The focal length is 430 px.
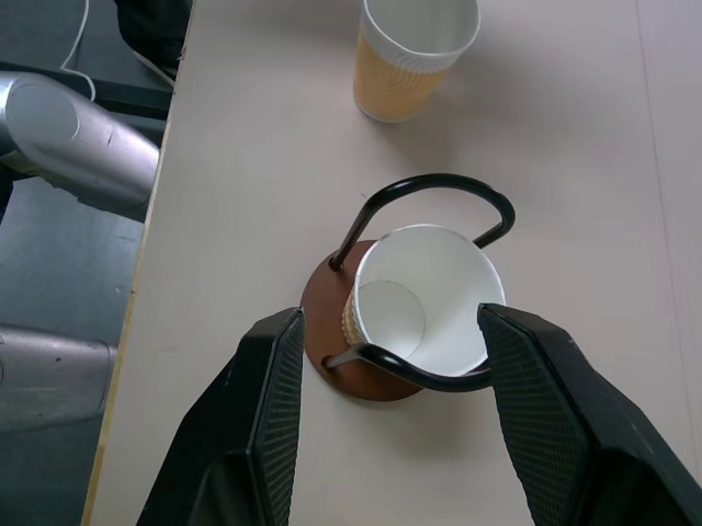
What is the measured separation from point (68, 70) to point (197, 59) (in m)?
0.957

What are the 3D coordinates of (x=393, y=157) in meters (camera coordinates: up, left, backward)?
(0.078, -0.036, -0.325)

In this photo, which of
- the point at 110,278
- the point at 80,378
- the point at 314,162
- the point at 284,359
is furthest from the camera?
the point at 110,278

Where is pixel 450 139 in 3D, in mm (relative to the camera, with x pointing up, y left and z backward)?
(95, -82, -338)

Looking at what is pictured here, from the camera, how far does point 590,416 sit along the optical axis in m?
0.062

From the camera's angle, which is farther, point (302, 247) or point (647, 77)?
point (647, 77)

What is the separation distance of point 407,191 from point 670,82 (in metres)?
0.384

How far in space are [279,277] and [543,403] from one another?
8.82 inches

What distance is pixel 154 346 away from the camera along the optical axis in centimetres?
25.6

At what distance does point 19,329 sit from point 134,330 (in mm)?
198

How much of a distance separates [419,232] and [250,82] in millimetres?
186

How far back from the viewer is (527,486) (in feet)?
0.258

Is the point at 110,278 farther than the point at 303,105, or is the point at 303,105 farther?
the point at 110,278

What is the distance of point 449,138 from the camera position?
13.29 inches

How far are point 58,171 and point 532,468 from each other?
1.527 ft

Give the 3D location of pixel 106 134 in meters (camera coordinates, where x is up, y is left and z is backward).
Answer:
(0.126, 0.236, -0.426)

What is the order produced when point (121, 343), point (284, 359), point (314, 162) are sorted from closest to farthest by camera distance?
point (284, 359) → point (121, 343) → point (314, 162)

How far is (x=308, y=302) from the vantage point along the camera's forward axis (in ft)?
0.912

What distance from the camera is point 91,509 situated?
23.2 centimetres

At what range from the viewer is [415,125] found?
1.100 ft

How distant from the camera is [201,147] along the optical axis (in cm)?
29.4

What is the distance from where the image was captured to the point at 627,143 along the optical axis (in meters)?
0.376

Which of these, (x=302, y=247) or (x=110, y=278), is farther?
(x=110, y=278)
